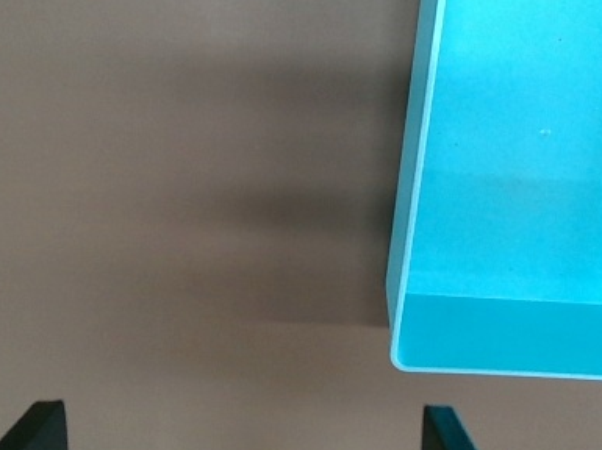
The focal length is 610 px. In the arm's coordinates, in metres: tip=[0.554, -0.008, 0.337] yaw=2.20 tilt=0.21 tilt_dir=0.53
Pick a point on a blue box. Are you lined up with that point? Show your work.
Blue box: at (590, 186)
Going straight down, the gripper lands at: (279, 142)
Offset right in the picture ≈ 0.255 m
Offset up in the picture ≈ -0.039 m
Picture right, in the arm's axes = (cos(yaw), sin(yaw)) = (cos(2.20), sin(2.20)) = (-0.589, 0.808)
Picture up, in the arm's axes = (-sin(yaw), cos(yaw)) = (-0.808, -0.589)
Move = offset right × picture right + offset up × picture up = 0.255 × (-0.589, 0.808) + (-0.039) × (-0.808, -0.589) = (-0.119, 0.229) m
New position = tip + move = (0.554, -0.008) + (-0.119, 0.229) = (0.435, 0.221) m
Length of the move = √((-0.119)² + 0.229²) = 0.258 m
Lined up (within 0.02 m)? 0.258 ≥ 0.02, so no
